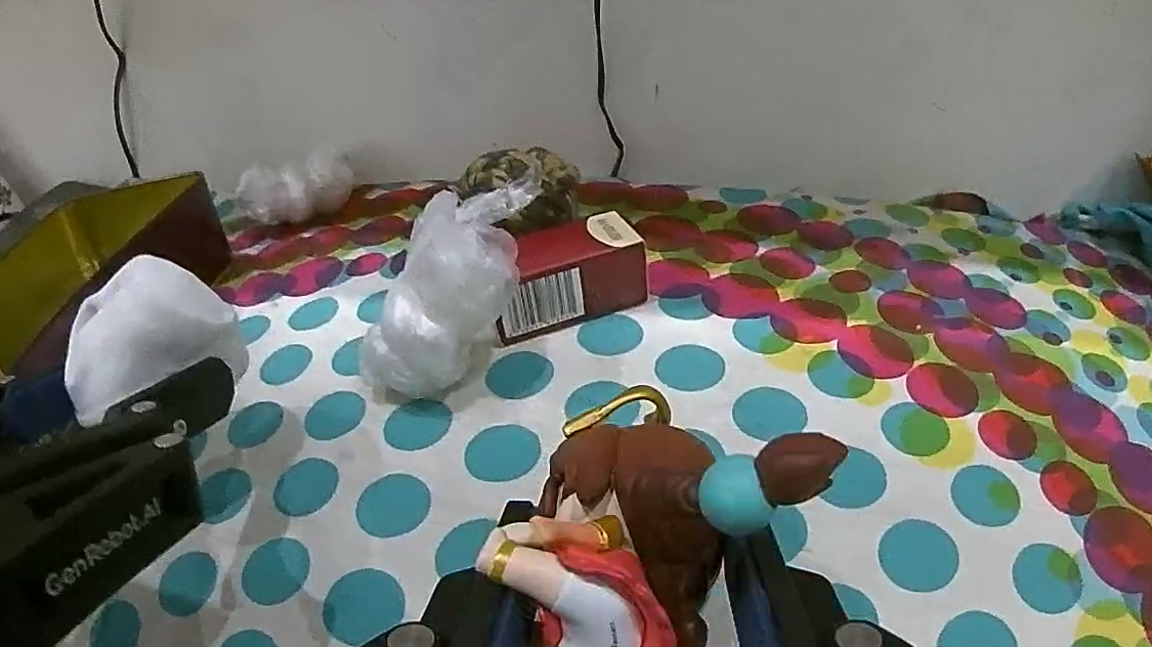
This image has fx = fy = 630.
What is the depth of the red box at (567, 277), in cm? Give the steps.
Actual size ≈ 3.9 cm
Endpoints: (552, 227), (581, 322)
Size in the image = √((581 − 552)² + (322 − 227)²) = 99 px
Distance from the camera = focal length × actual size ÷ size in the image = 630 × 3.9 ÷ 99 = 24.8 cm
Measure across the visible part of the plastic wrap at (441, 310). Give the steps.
Actual size ≈ 7.7 cm
Endpoints: (404, 395), (494, 191)
Size in the image = √((494 − 404)² + (395 − 191)²) = 223 px
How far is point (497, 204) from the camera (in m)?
0.211
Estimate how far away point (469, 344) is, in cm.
20.7
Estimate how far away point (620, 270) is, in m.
0.239
